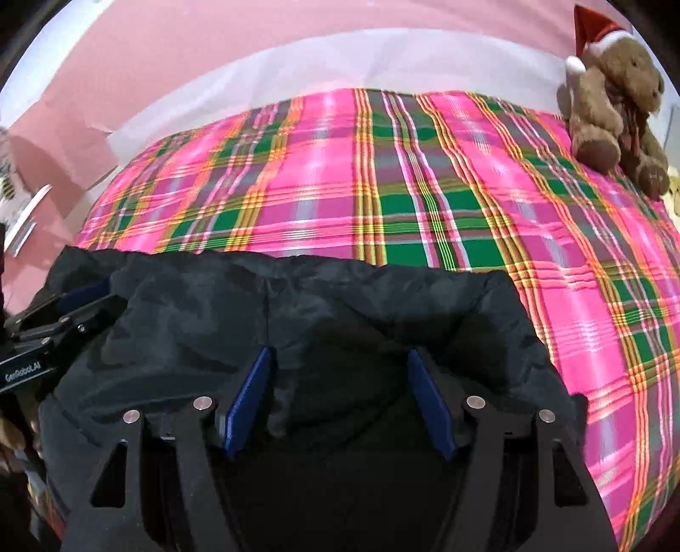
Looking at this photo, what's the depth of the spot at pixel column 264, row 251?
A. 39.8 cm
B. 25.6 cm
B. 25.6 cm
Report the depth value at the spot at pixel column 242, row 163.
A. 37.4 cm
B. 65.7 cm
A. 37.4 cm
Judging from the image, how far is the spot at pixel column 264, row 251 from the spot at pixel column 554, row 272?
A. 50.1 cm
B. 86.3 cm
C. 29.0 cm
C. 29.0 cm
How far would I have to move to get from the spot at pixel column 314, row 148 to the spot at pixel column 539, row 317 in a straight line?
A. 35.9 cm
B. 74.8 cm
A. 35.9 cm
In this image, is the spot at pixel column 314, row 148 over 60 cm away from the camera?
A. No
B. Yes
A. No
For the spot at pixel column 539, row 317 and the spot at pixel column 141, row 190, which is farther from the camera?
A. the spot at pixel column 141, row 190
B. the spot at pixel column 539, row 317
A. the spot at pixel column 141, row 190
